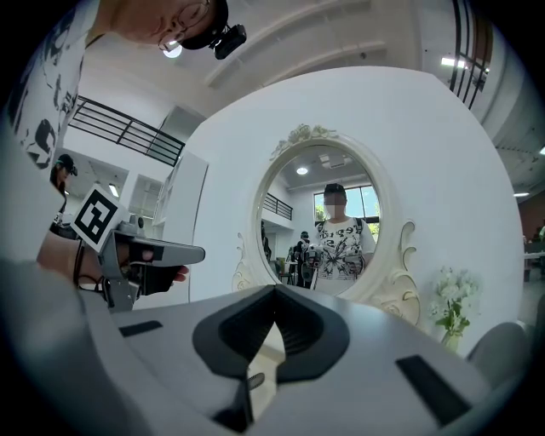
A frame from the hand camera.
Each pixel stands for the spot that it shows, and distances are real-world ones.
The point at (223, 275) and the point at (226, 117) are 162.0 cm apart.
The estimated distance from the point at (188, 196) to the point at (364, 301) is 126.7 cm.
The nearer to the camera, of the point at (226, 117) and the point at (364, 301), is the point at (364, 301).
A string stretched from the point at (322, 261) to the point at (188, 259) would measure 36.3 cm.
The distance from the camera to the point at (324, 279) is 36.4 cm.
Seen from the camera, the point at (322, 261) lies at a depth of 38.5 cm.
Between the point at (188, 259) and the point at (223, 275), the nearer to the camera turns out to be the point at (188, 259).
